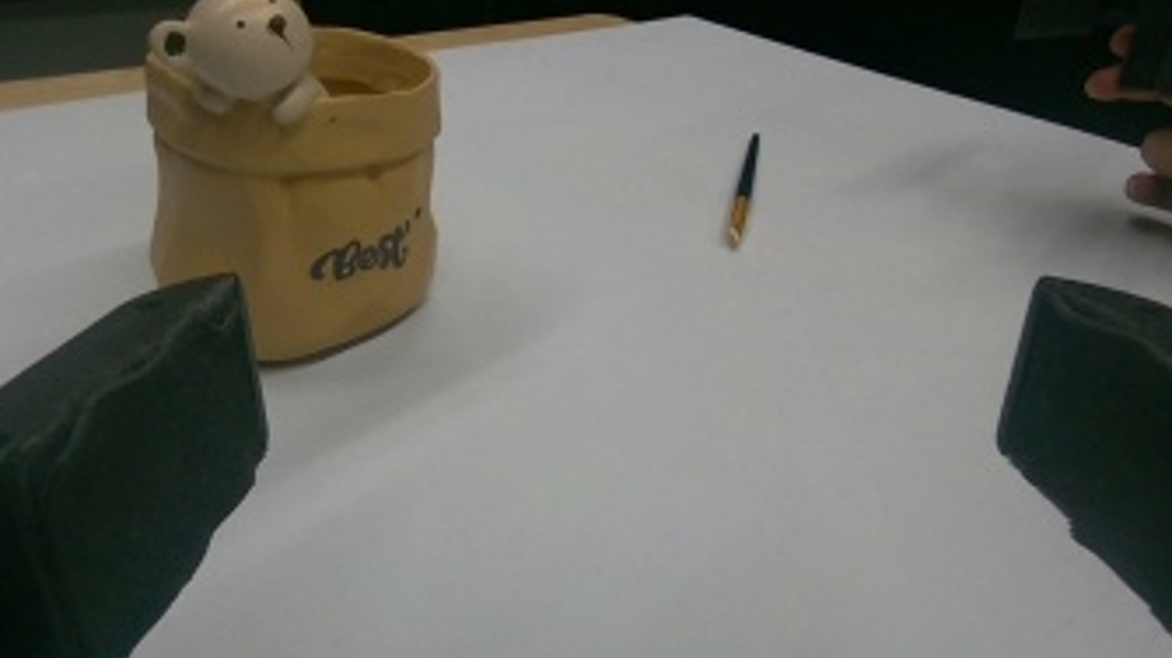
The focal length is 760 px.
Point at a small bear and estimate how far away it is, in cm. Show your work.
Location: (239, 43)
Endpoints: (195, 101), (298, 11)
Size in pixels = √((298 − 195)² + (101 − 11)²) = 137 px
Real size ≈ 3.2 cm
Depth = focal length × real size / size in pixels = 760 × 3.2 / 137 = 17.8 cm
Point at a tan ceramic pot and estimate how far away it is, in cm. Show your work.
Location: (292, 208)
Endpoints: (157, 197), (426, 191)
Size in pixels = √((426 − 157)² + (197 − 191)²) = 269 px
Real size ≈ 7.3 cm
Depth = focal length × real size / size in pixels = 760 × 7.3 / 269 = 20.6 cm
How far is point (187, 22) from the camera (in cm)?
16.5
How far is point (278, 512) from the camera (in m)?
0.18
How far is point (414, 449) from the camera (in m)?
0.20
